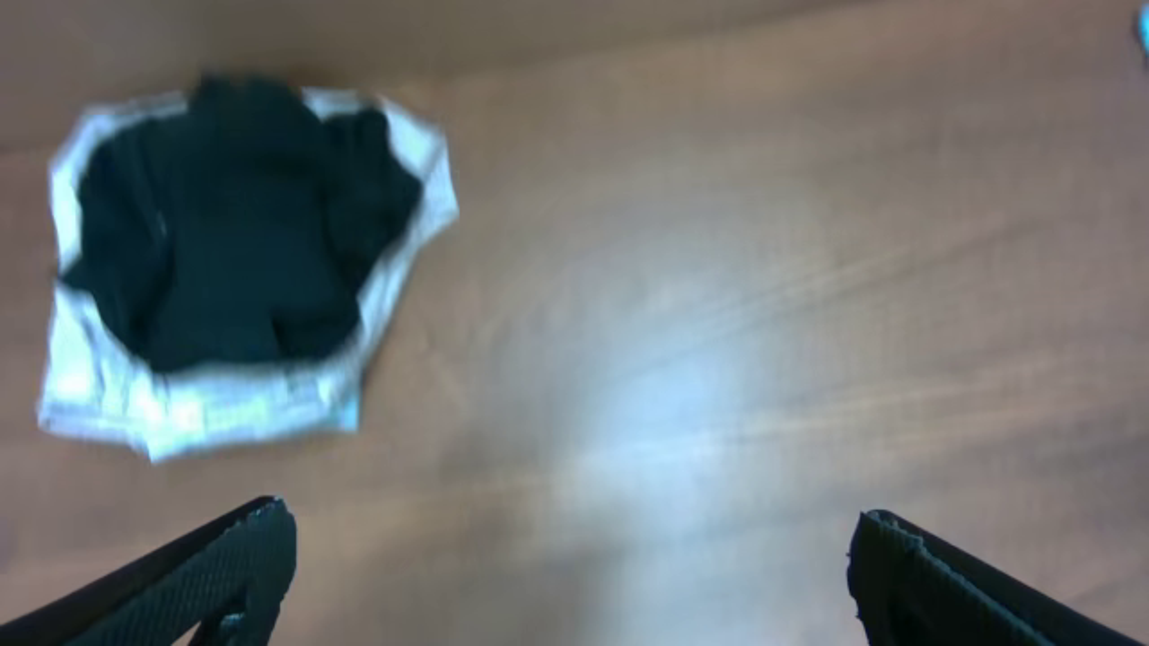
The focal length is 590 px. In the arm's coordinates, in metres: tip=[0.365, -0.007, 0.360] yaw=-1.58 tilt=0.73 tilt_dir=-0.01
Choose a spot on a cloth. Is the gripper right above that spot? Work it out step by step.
Cloth: pixel (198, 410)
Going straight down, the gripper lands at: (570, 498)
Gap right in the picture ≈ -0.260 m
Gap up in the picture ≈ 0.056 m
Picture right, in the arm's axes = (cos(yaw), sin(yaw)) = (cos(-1.58), sin(-1.58)) = (-0.009, -1.000)
Picture up, in the arm's axes = (-sin(yaw), cos(yaw)) = (1.000, -0.009)
Move = gap right * picture right + gap up * picture up = -0.260 * (-0.009, -1.000) + 0.056 * (1.000, -0.009) = (0.058, 0.259) m
Goal = tip + move = (0.365, -0.007) + (0.058, 0.259) = (0.423, 0.252) m
Distance to move = sqrt(0.058^2 + 0.259^2) = 0.265 m
Lined up (within 0.02 m)? 0.265 >= 0.02, so no
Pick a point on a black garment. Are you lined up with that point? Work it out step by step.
Black garment: pixel (248, 200)
Going straight down, the gripper lands at: (570, 498)
Gap right in the picture ≈ -0.207 m
Gap up in the picture ≈ 0.180 m
Picture right, in the arm's axes = (cos(yaw), sin(yaw)) = (cos(-1.58), sin(-1.58)) = (-0.009, -1.000)
Picture up, in the arm's axes = (-sin(yaw), cos(yaw)) = (1.000, -0.009)
Move = gap right * picture right + gap up * picture up = -0.207 * (-0.009, -1.000) + 0.180 * (1.000, -0.009) = (0.182, 0.205) m
Goal = tip + move = (0.365, -0.007) + (0.182, 0.205) = (0.547, 0.198) m
Distance to move = sqrt(0.182^2 + 0.205^2) = 0.274 m
Lined up (within 0.02 m)? 0.274 >= 0.02, so no
